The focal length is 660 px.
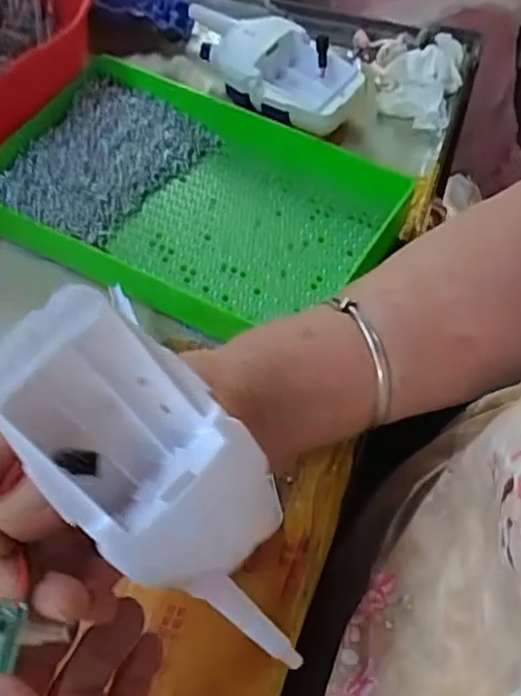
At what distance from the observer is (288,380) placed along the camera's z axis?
0.280m

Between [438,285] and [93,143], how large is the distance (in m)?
0.271

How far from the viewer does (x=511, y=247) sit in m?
0.326

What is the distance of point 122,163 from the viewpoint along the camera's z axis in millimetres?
468

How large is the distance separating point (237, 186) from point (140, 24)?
175 millimetres

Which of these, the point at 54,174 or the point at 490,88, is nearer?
the point at 54,174

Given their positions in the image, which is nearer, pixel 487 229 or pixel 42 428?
pixel 42 428

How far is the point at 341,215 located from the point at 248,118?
0.089 meters

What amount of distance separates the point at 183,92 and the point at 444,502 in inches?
12.85

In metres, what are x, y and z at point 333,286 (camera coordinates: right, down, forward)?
(0.046, -0.034, 0.419)

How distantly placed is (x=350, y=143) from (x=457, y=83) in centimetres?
8.6

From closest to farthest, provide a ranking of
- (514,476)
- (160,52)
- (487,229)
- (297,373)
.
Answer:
(514,476) → (297,373) → (487,229) → (160,52)

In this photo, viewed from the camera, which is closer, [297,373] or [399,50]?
[297,373]

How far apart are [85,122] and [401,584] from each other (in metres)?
0.366

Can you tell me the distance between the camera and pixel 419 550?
0.996 feet

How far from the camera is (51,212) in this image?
44.4 centimetres

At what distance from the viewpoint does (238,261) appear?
1.424 ft

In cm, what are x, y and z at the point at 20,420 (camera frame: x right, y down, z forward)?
(-7.1, 2.3, 19.8)

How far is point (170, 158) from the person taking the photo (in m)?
0.474

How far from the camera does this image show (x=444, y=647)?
0.254 meters

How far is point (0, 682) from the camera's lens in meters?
0.163

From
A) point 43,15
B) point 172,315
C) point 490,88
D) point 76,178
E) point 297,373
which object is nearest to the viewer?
point 297,373

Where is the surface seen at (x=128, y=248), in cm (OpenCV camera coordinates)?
(-8.2, -5.7, 44.0)
